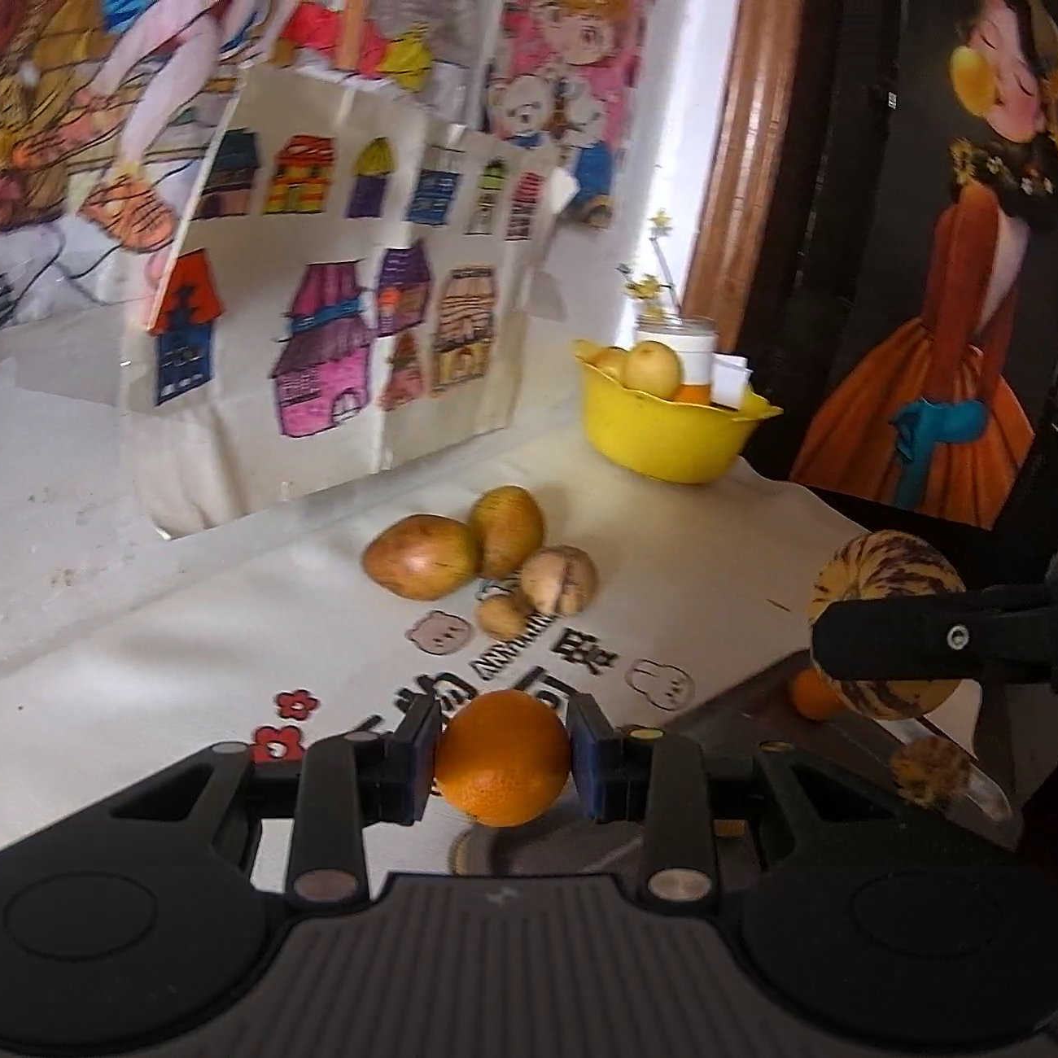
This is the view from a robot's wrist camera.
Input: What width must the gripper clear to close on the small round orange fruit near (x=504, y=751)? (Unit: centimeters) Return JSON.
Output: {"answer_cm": 3.1}
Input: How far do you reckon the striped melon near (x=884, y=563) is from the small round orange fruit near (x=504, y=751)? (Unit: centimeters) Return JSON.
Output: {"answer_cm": 10.7}
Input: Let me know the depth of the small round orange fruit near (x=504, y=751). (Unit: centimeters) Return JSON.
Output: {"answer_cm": 13.2}
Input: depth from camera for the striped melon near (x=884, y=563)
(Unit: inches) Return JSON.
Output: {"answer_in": 5.3}
